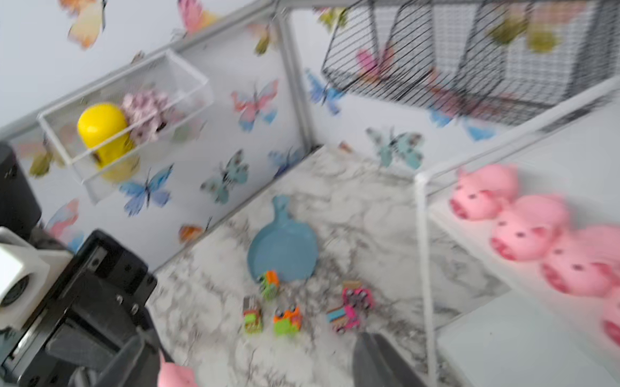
- 3D dist the point at (148, 104) to the point at (72, 226): 34.3 centimeters
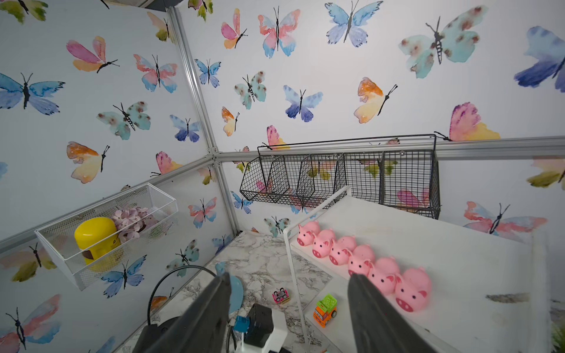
- 3D dist the point at (253, 58) to the point at (53, 14): 53.2 centimeters
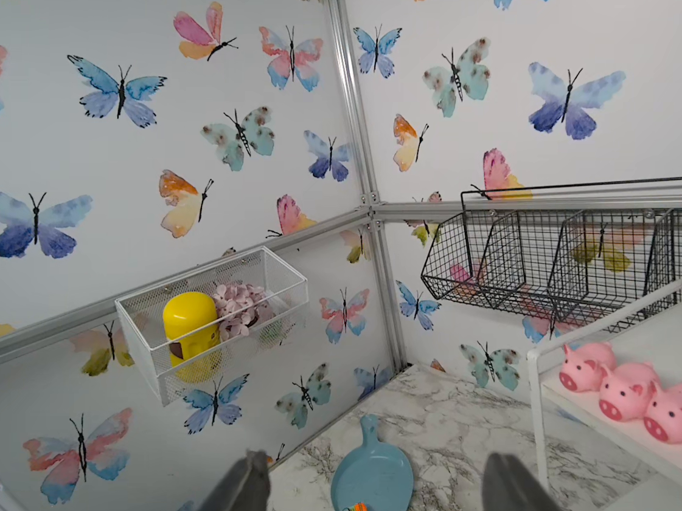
- 3D dist the point at (673, 23) to the point at (560, 488): 63.1 centimeters
